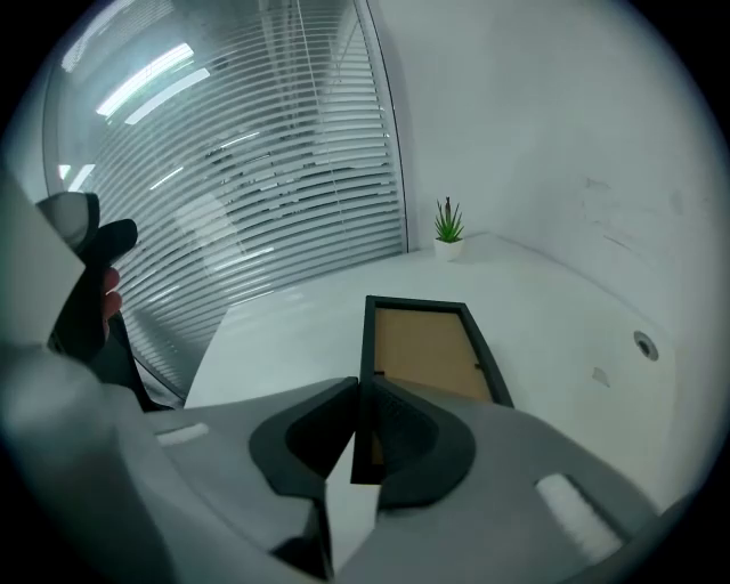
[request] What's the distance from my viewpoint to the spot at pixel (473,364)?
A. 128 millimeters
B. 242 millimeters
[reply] A
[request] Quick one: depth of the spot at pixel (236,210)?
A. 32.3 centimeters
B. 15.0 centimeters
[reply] A
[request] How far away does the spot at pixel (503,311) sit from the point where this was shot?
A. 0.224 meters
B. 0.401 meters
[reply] A
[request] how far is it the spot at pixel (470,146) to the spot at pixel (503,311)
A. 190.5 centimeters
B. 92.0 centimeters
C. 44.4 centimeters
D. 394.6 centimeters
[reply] C
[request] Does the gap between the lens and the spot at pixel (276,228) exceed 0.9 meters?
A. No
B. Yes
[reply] A
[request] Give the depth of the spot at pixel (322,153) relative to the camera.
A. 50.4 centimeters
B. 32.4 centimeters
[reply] B
